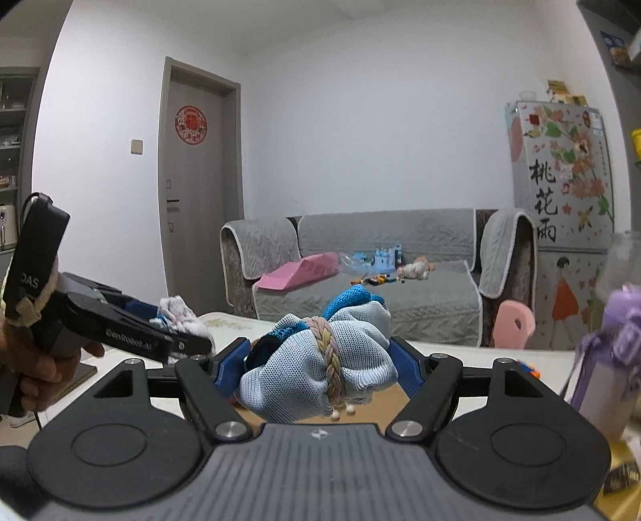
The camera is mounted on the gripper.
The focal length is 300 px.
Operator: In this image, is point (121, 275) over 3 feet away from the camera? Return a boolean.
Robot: true
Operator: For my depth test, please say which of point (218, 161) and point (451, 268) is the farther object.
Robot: point (218, 161)
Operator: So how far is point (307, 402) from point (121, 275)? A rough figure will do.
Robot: 6 feet
